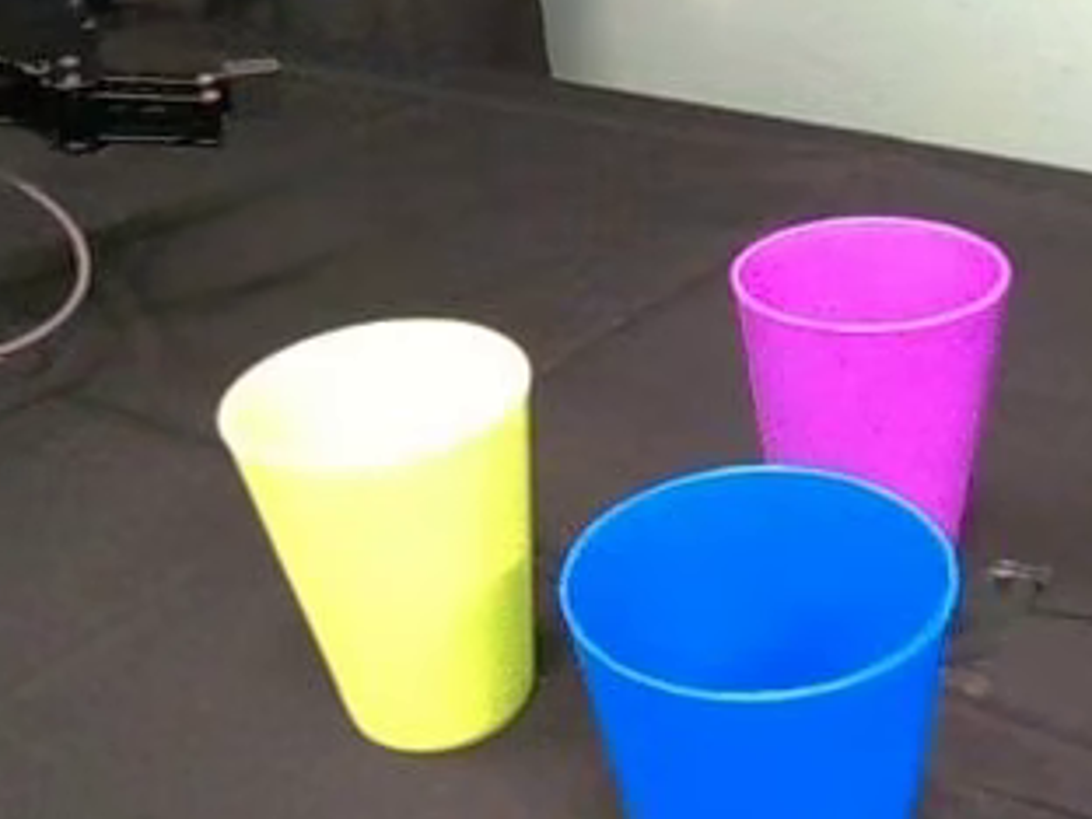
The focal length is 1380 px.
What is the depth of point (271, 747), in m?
0.317
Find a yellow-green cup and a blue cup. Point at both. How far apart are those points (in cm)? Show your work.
Yellow-green cup: at (404, 600), depth ≈ 27.9 cm
Blue cup: at (754, 610), depth ≈ 26.3 cm
Offset across the image ≈ 7.0 cm
Depth offset = 27.9 - 26.3 = 1.6 cm
Total distance = √(offset across the image² + depth offset²) = √(7.0² + 1.6²) = 7.2 cm
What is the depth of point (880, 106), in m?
0.934
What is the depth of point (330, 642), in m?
0.296
